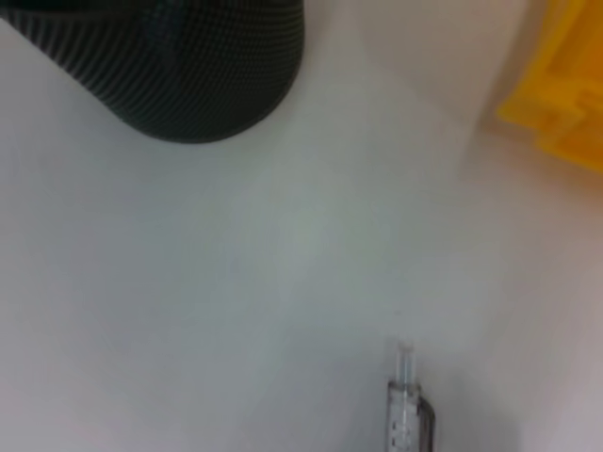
**Question:** What is the depth value of the yellow trash can at pixel (565, 104)? (in centimeters) Just the number.
**Answer:** 13.5

**Question:** Would you say the spot at (196, 168) sits under 10 centimetres away from the camera? Return a boolean.
**Answer:** false

**Question:** The spot at (72, 301) vs the pen holder at pixel (180, 66): is the first one nearer the camera? Return a boolean.
**Answer:** false

**Question:** From the camera, how far is the spot at (456, 376)? (in centimeters) Just the number.
**Answer:** 19.0

**Question:** Quick one: depth of the spot at (331, 411)? (in centimeters) Just the number.
**Answer:** 18.9

**Question:** Guess how far the spot at (562, 424) is from the lens. (in centimeters) Just the number.
**Answer:** 18.8

**Question:** What is the distance between the spot at (324, 128) and the pen holder at pixel (180, 66), measured point to point? (in centimeters) Just the number.
**Answer:** 7.4

**Question:** distance camera the spot at (247, 132)
(in centimeters) Just the number.
**Answer:** 19.9

